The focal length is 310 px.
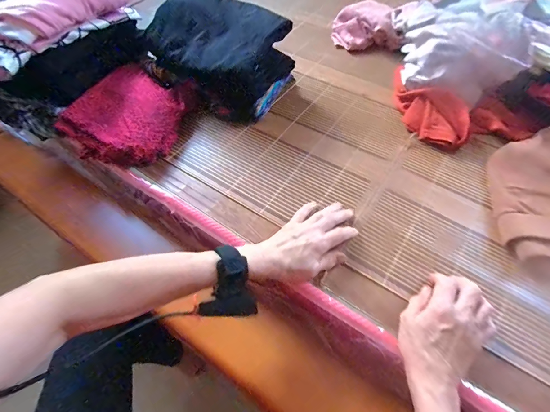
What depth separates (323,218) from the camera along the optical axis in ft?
1.391

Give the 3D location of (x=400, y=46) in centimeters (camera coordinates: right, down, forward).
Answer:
(28.0, -35.8, 69.3)

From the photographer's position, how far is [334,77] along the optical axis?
26.69 inches

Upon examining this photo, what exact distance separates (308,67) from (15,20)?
0.515 metres

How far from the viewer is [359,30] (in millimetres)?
705

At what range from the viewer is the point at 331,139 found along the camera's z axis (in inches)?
21.90

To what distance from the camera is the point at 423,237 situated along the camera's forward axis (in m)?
0.435

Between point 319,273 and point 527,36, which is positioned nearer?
point 319,273

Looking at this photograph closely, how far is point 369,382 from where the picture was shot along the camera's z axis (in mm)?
409

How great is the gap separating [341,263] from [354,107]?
34.1cm

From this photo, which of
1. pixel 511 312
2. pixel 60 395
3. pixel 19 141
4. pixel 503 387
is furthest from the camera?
pixel 19 141

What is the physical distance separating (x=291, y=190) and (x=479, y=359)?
12.65 inches

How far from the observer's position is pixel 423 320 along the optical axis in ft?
1.096

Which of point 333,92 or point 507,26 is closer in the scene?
point 507,26

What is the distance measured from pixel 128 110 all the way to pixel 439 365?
548 millimetres

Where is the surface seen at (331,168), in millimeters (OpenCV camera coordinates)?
(94, -62, 513)

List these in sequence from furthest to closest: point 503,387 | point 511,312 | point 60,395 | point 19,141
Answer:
point 19,141
point 60,395
point 511,312
point 503,387

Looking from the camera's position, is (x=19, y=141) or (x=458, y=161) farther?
(x=19, y=141)

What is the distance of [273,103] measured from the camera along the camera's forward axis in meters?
0.596

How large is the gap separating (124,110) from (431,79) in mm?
539

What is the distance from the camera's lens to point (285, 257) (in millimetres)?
379

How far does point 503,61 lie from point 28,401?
34.79 inches

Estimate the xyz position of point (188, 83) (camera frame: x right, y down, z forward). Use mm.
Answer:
(-146, -208, 521)
